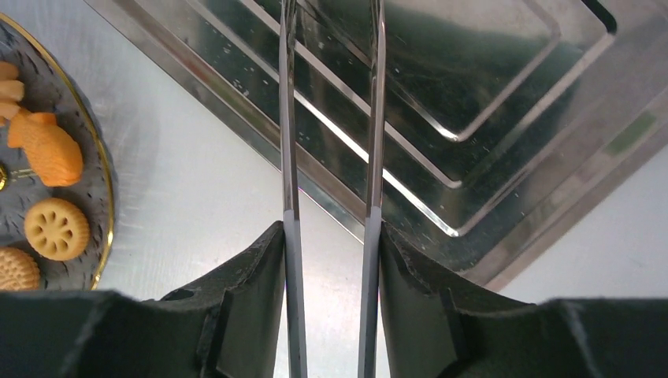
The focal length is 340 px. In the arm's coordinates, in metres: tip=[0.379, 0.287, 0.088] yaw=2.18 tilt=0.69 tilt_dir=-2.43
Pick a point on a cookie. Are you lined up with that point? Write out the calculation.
Cookie: pixel (57, 224)
Going straight down, the gripper lands at: (344, 190)
Error right in the picture ≈ -0.199 m
Error up in the picture ≈ -0.025 m
Picture right, in the arm's axes = (cos(yaw), sin(yaw)) = (cos(2.18), sin(2.18)) = (-0.572, 0.820)
Picture up, in the arm's axes = (-sin(yaw), cos(yaw)) = (-0.820, -0.572)
Move = error right · picture right + error up · picture up = -0.199 · (-0.572, 0.820) + (-0.025) · (-0.820, -0.572) = (0.134, -0.149) m
Goal = tip + move = (0.379, 0.287) + (0.134, -0.149) = (0.513, 0.138) m
Distance to move = √(0.134² + (-0.149)²) = 0.200 m
Lined up (within 0.02 m)? 0.200 ≥ 0.02, so no
